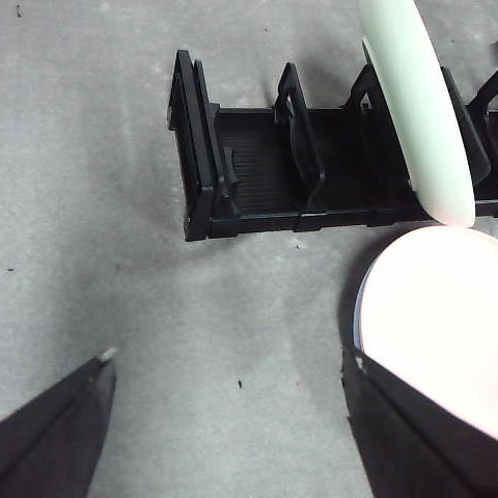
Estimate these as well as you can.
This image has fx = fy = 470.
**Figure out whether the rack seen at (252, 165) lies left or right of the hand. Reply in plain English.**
Right, that's it.

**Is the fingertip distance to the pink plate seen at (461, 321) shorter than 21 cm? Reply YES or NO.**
NO.

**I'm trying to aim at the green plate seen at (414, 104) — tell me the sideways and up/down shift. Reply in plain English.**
Move the gripper 11.0 cm to the right and 5.3 cm up.

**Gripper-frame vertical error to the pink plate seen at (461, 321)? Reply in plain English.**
The gripper's vertical error to the pink plate seen at (461, 321), expressed in its own frame, is 12.1 cm down.

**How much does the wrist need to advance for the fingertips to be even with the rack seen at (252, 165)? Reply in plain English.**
30.1 cm ahead.

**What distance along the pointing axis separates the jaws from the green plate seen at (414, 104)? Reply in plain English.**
19.2 cm or so.

